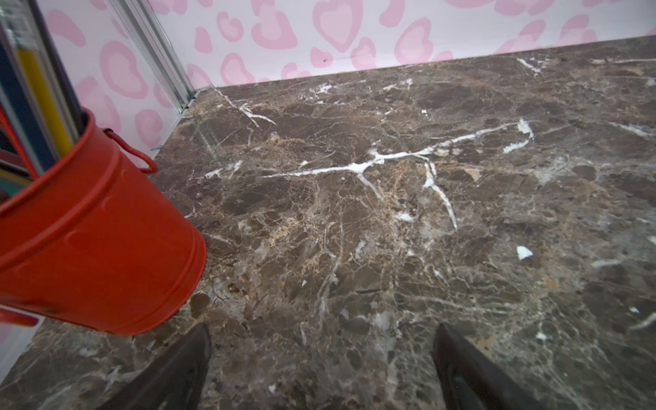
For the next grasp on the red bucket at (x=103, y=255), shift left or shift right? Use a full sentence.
Relative to the gripper, the red bucket at (x=103, y=255) is on the left.

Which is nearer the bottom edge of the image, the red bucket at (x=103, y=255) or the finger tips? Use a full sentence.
The finger tips are closer to the bottom edge than the red bucket at (x=103, y=255).

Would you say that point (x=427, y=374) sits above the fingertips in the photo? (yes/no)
No.

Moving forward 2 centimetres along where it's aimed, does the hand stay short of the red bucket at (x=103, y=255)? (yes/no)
yes

